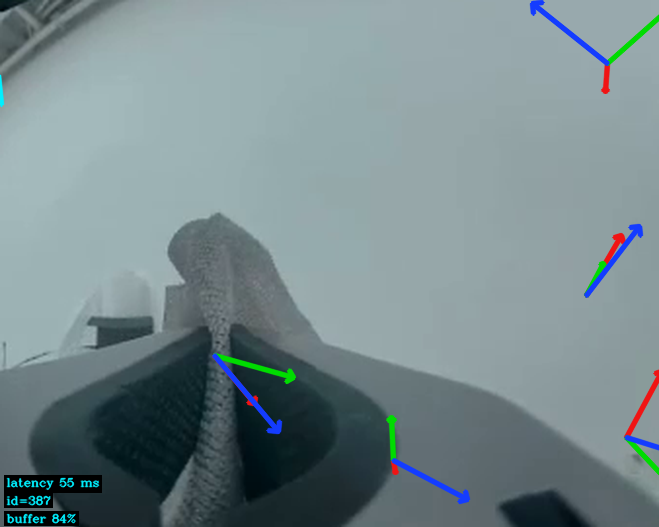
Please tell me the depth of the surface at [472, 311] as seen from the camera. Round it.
It's roughly 0.52 meters from the lens.
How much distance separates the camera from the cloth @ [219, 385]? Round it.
Maybe 0.10 meters.
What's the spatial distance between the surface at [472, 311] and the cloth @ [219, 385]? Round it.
approx 0.50 meters
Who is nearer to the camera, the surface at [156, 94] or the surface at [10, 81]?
It's the surface at [156, 94].
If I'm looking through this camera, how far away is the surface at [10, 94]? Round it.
It's about 0.77 meters away.
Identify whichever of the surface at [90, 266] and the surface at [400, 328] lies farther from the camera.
The surface at [90, 266] is the farther one.
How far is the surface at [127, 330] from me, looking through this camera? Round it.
Maybe 0.53 meters.
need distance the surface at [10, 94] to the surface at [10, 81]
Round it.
My estimate is 0.18 meters.
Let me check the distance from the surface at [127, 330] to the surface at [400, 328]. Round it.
0.52 meters
